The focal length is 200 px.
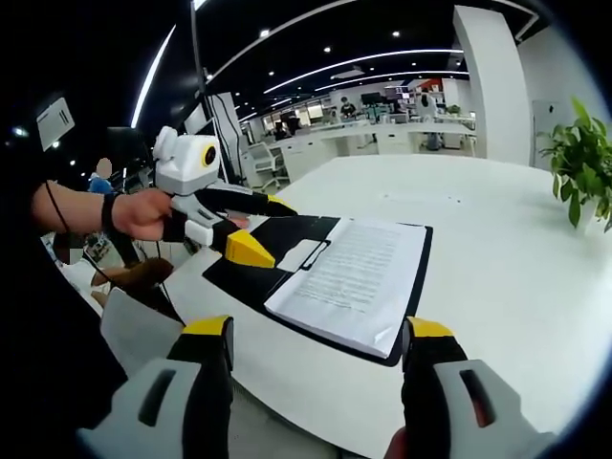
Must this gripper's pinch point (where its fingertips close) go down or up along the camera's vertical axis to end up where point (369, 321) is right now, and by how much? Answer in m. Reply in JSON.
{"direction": "down", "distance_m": 0.056}

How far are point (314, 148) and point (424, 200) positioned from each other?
238.6 cm

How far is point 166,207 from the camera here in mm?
185

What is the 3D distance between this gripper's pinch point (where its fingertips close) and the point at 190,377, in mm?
95

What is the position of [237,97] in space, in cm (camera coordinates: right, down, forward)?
(-209.2, -377.1, 433.0)

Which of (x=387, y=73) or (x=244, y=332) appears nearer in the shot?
(x=244, y=332)

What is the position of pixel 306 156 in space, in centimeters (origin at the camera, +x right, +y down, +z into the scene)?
(-10.5, -111.1, 273.0)

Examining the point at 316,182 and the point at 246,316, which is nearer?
the point at 246,316

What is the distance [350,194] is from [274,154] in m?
2.944

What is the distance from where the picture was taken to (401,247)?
1.202ft

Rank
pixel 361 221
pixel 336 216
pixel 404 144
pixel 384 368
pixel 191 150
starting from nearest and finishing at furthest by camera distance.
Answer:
1. pixel 191 150
2. pixel 384 368
3. pixel 361 221
4. pixel 336 216
5. pixel 404 144

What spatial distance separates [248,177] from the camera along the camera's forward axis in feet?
11.633

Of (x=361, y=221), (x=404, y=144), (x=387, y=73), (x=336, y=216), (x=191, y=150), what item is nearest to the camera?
(x=191, y=150)

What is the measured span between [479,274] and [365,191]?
0.461m

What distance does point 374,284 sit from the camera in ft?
1.005

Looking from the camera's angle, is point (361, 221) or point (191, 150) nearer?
point (191, 150)

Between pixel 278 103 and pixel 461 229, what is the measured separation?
6.064 meters

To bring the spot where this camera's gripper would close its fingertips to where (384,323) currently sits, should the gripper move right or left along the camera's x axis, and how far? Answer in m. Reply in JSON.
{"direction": "right", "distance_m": 0.090}

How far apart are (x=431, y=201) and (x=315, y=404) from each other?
54.5 cm

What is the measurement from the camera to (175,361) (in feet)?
0.154

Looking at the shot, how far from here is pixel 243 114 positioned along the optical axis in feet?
15.566

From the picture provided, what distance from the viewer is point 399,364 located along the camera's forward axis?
19.4 cm

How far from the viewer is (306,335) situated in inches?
10.61

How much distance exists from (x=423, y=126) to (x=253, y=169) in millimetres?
2830

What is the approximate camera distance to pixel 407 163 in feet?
2.686

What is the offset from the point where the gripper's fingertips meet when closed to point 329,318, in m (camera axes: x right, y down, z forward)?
(0.018, 0.059, 0.145)

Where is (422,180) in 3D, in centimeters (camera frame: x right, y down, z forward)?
(38.5, -19.3, 62.9)
